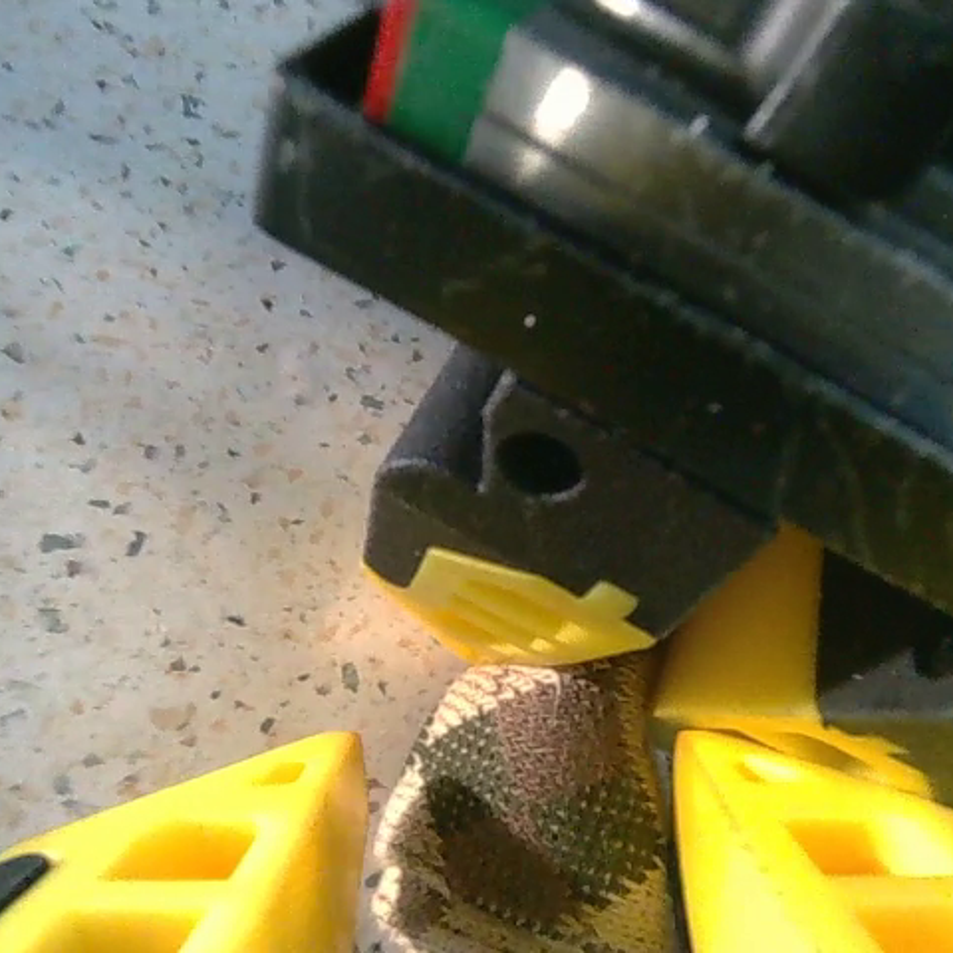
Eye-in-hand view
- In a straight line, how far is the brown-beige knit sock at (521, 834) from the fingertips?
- 8 millimetres
